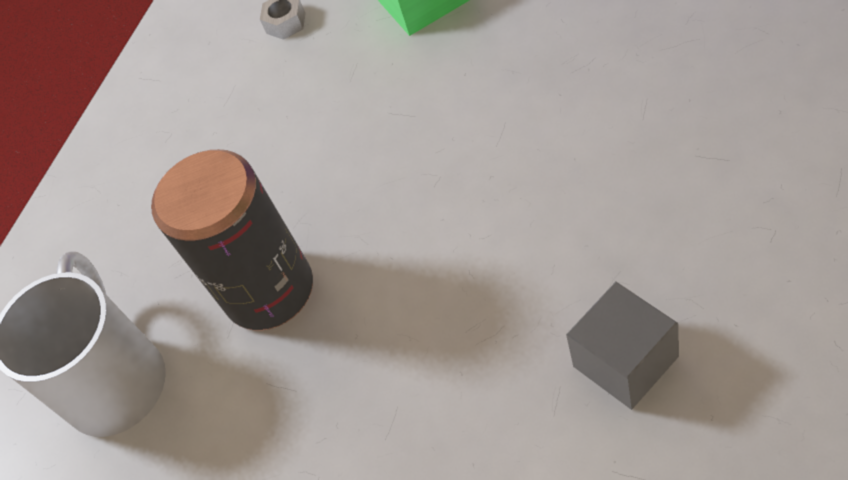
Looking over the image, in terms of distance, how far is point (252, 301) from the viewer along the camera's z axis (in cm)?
66.1

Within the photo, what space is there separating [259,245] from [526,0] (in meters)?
0.321

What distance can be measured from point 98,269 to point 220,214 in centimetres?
20.2

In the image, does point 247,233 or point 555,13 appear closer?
point 247,233

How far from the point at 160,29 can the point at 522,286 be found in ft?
1.376

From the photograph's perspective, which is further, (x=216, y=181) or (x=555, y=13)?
(x=555, y=13)

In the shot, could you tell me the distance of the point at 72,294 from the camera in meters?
0.666

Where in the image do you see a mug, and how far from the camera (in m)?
(61,332), 0.688 m

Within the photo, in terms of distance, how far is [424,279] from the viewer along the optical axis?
2.268 ft

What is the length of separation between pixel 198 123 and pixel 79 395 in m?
0.266

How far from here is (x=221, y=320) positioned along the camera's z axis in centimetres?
70.9

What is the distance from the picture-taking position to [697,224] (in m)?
0.669

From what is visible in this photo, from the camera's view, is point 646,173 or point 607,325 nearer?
point 607,325

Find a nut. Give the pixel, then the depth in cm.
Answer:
(285, 22), 83.5 cm

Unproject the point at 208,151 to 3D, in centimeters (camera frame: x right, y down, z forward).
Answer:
(-13.2, -5.4, 63.0)

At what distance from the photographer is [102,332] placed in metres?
0.619

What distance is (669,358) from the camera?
609mm

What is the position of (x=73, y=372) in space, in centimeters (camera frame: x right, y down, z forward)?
(-20.8, 7.9, 61.3)

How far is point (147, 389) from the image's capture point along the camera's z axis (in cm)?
67.2
